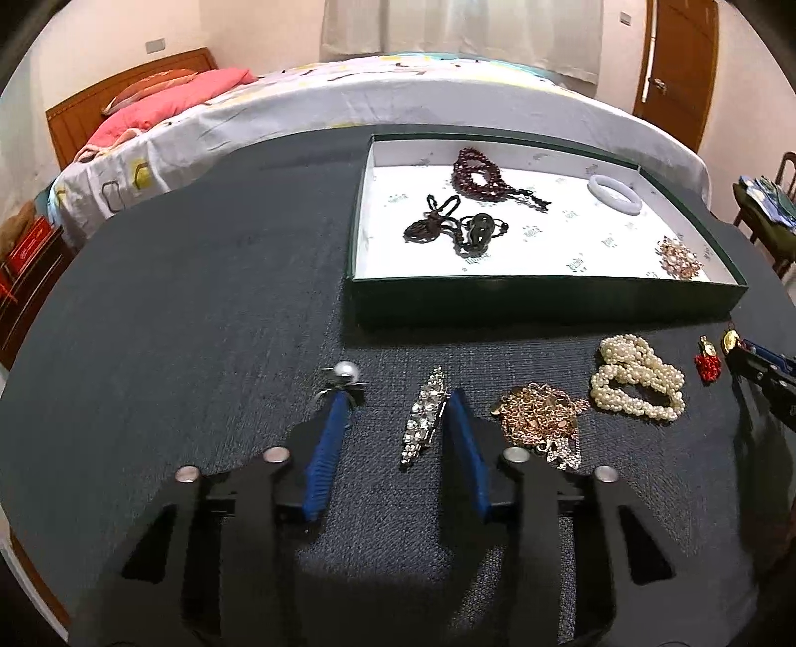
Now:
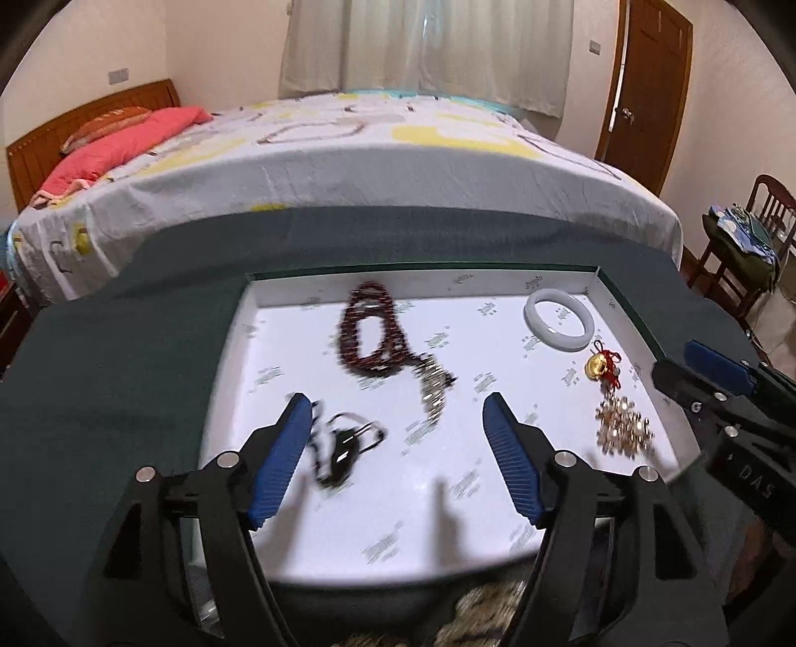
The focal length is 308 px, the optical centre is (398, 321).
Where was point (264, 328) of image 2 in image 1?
[382, 177]
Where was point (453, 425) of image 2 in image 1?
[555, 231]
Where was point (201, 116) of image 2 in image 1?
[247, 76]
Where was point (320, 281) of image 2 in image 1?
[431, 145]
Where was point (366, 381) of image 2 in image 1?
[482, 203]
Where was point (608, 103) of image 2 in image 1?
[640, 73]
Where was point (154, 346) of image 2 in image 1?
[268, 195]
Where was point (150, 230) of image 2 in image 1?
[223, 153]
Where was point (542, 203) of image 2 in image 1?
[587, 135]
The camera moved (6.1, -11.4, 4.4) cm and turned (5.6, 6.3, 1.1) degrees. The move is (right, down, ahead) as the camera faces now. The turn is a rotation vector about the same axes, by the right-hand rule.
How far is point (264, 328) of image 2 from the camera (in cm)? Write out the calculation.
In image 1: (382, 177)
Lens distortion: too large to triangulate
Depth by eye: about 22.8 cm
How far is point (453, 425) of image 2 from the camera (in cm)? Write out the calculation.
In image 1: (555, 231)
Lens distortion: too large to triangulate
Depth by eye: about 18.0 cm
